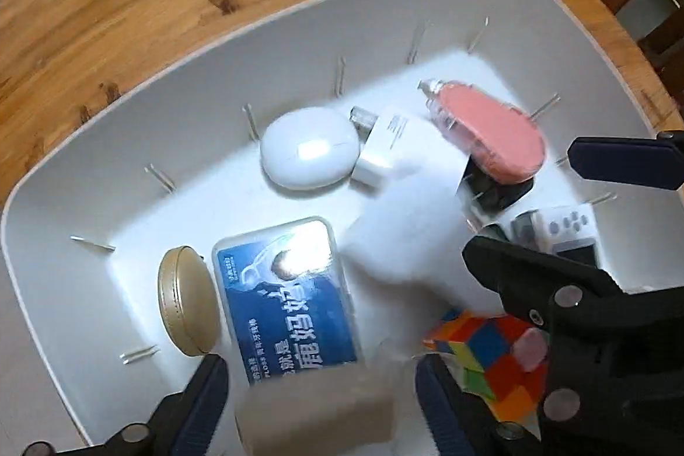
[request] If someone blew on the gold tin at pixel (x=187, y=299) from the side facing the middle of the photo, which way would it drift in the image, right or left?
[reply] left
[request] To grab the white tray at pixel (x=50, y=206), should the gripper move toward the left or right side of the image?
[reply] left
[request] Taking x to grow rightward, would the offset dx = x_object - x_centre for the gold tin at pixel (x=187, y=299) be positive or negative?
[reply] negative
